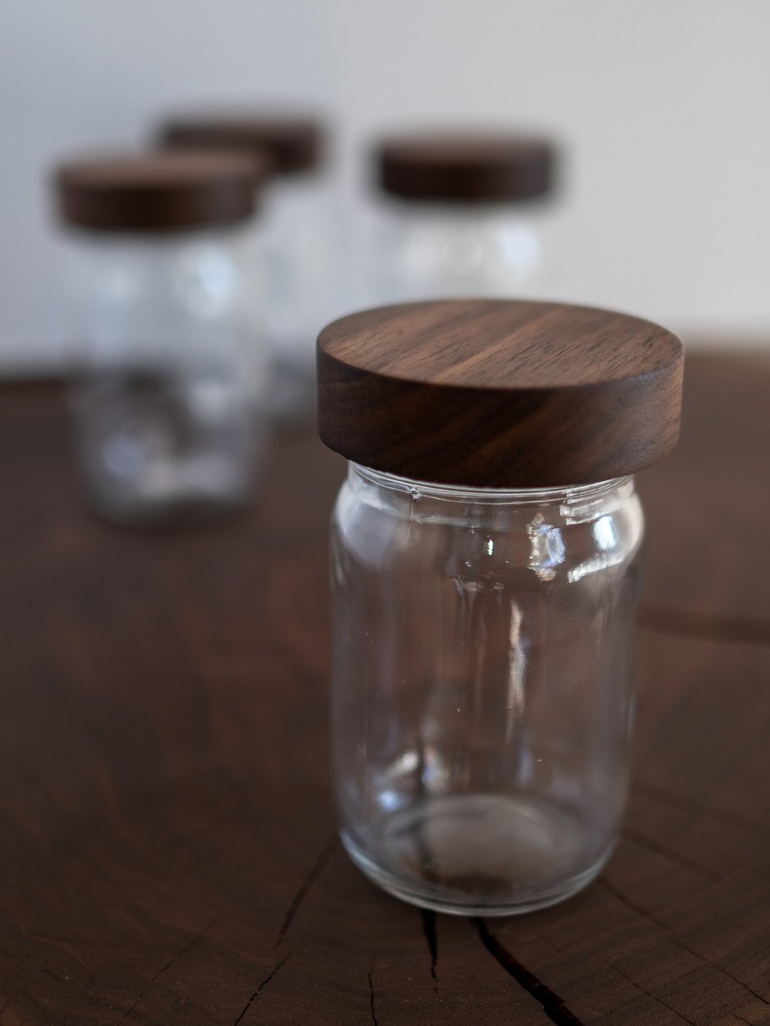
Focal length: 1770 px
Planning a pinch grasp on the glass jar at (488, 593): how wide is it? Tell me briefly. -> About 6.1 cm, judging by the image.
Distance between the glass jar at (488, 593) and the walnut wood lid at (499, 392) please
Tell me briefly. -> Estimated: 5.5 cm.
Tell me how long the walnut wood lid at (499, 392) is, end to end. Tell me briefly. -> Probably 6.5 cm.
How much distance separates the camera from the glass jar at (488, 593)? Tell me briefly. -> It's 35.1 cm away.
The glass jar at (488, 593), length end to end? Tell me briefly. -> About 12.3 cm, I think.
